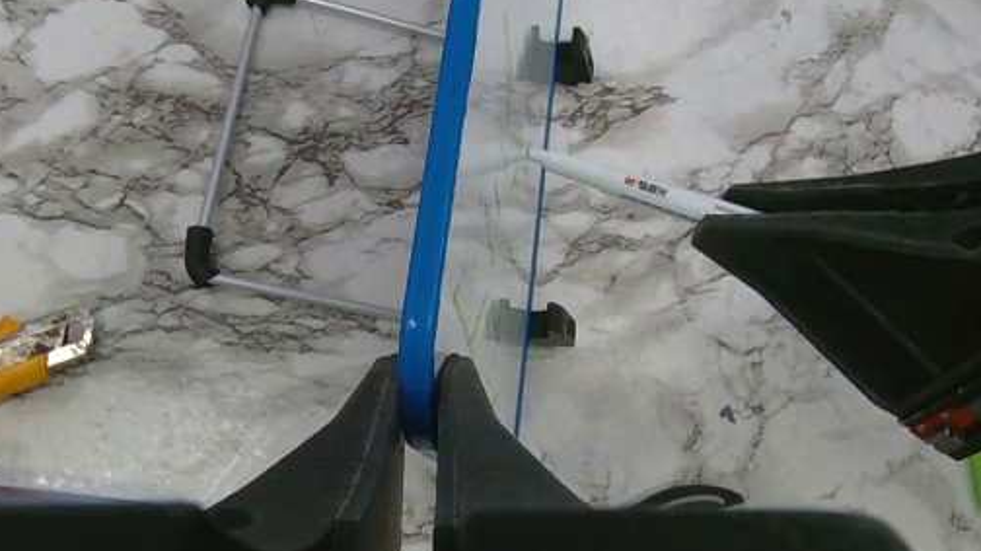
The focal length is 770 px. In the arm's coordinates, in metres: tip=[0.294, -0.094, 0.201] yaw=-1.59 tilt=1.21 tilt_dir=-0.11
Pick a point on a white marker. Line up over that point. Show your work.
White marker: at (658, 195)
Where the gripper would land: (425, 374)
Gap right in the picture ≈ 0.090 m
Gap up in the picture ≈ 0.078 m
Picture right, in the arm's axes = (cos(yaw), sin(yaw)) = (cos(-1.59), sin(-1.59)) = (-0.019, -1.000)
Picture up, in the arm's axes = (-sin(yaw), cos(yaw)) = (1.000, -0.019)
Move = gap right · picture right + gap up · picture up = 0.090 · (-0.019, -1.000) + 0.078 · (1.000, -0.019) = (0.076, -0.091) m
Target = tip + move = (0.294, -0.094) + (0.076, -0.091) = (0.370, -0.185) m
Distance to move = √(0.076² + (-0.091)²) = 0.119 m
Lined up before moving (within 0.02 m)? 0.119 ≥ 0.02, so no
